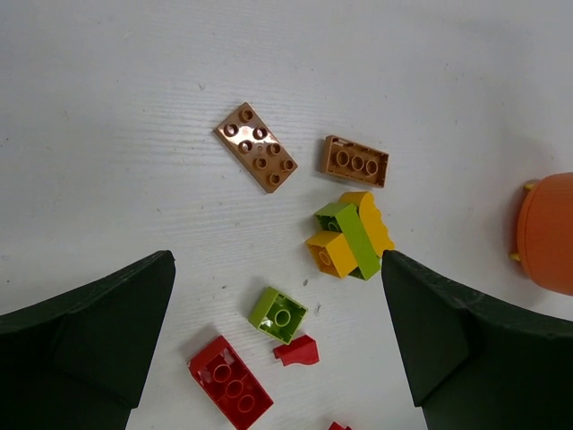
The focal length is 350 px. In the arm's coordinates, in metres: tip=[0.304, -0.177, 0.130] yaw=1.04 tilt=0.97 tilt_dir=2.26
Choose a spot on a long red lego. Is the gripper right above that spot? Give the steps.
Long red lego: pixel (219, 371)
Going straight down, the gripper lands at: (207, 242)
Error right in the picture ~ 0.005 m
Error up in the picture ~ -0.091 m
Picture right, in the arm's axes = (cos(yaw), sin(yaw)) = (cos(1.04), sin(1.04)) = (0.506, 0.862)
Picture up, in the arm's axes = (-sin(yaw), cos(yaw)) = (-0.862, 0.506)
Move = error right * picture right + error up * picture up = 0.005 * (0.506, 0.862) + (-0.091) * (-0.862, 0.506) = (0.081, -0.042) m
New position = tip + move = (0.304, -0.177) + (0.081, -0.042) = (0.385, -0.219) m
Length of the move = sqrt(0.081**2 + (-0.042)**2) = 0.091 m
Lined up (within 0.02 m)? 0.091 >= 0.02, so no
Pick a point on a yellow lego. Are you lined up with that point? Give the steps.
Yellow lego: pixel (329, 246)
Going straight down, the gripper lands at: (207, 242)
Error right in the picture ~ 0.086 m
Error up in the picture ~ -0.005 m
Picture right, in the arm's axes = (cos(yaw), sin(yaw)) = (cos(1.04), sin(1.04)) = (0.506, 0.862)
Picture up, in the arm's axes = (-sin(yaw), cos(yaw)) = (-0.862, 0.506)
Move = error right * picture right + error up * picture up = 0.086 * (0.506, 0.862) + (-0.005) * (-0.862, 0.506) = (0.048, 0.072) m
New position = tip + move = (0.304, -0.177) + (0.048, 0.072) = (0.352, -0.105) m
Length of the move = sqrt(0.048**2 + 0.072**2) = 0.087 m
Lined up (within 0.02 m)? 0.087 >= 0.02, so no
